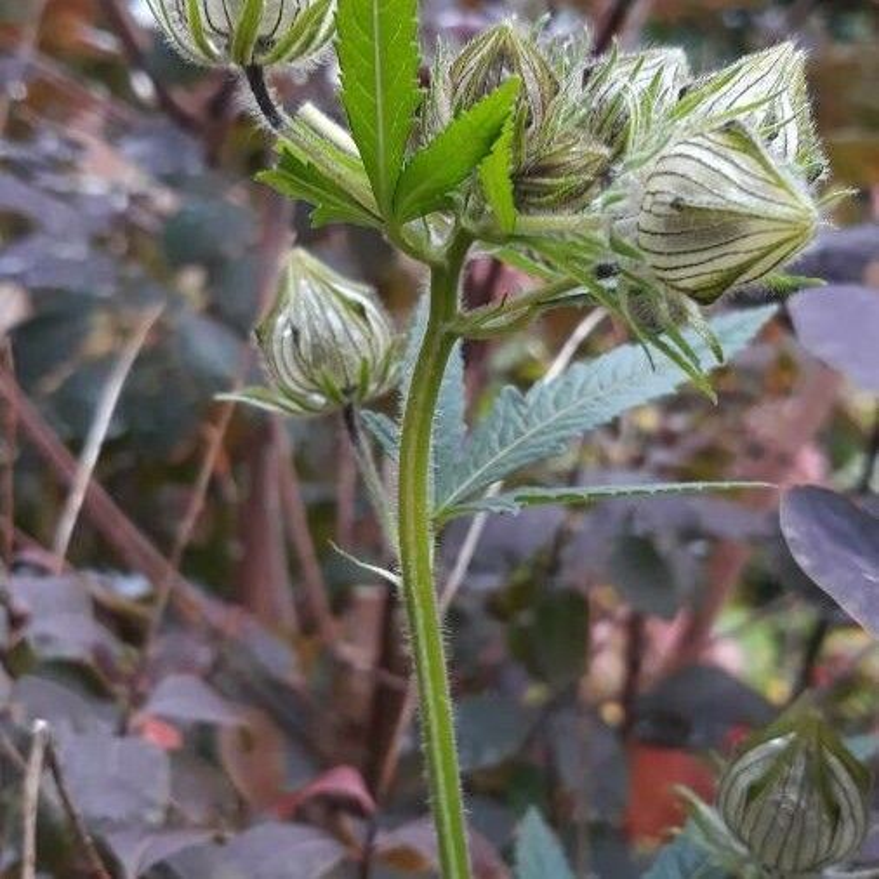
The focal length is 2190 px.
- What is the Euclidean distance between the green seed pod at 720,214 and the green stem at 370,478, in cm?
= 7.4
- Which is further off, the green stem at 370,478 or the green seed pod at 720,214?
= green stem
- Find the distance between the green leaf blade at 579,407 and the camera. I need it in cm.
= 34.7
